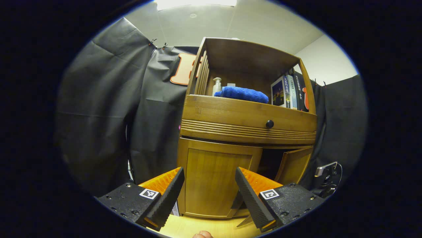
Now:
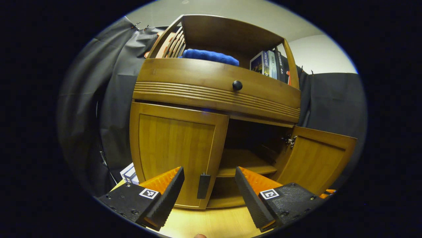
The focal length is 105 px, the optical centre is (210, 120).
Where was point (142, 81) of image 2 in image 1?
[189, 119]
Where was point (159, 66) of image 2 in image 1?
[203, 105]
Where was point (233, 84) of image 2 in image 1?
[267, 123]
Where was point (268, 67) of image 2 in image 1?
[289, 94]
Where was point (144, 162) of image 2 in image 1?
[188, 185]
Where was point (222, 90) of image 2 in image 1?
[257, 128]
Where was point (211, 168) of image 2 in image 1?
hidden
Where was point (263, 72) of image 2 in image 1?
[285, 99]
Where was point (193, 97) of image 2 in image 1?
[235, 135]
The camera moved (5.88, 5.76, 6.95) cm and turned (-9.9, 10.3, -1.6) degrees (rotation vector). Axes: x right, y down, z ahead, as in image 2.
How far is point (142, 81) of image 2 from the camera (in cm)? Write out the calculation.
Match in image 1: (189, 119)
Lens distortion: too large to triangulate
Depth by eye ≈ 22.0 cm
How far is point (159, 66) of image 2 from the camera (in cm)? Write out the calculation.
Match in image 1: (203, 105)
Lens distortion: too large to triangulate
Depth by eye ≈ 22.2 cm
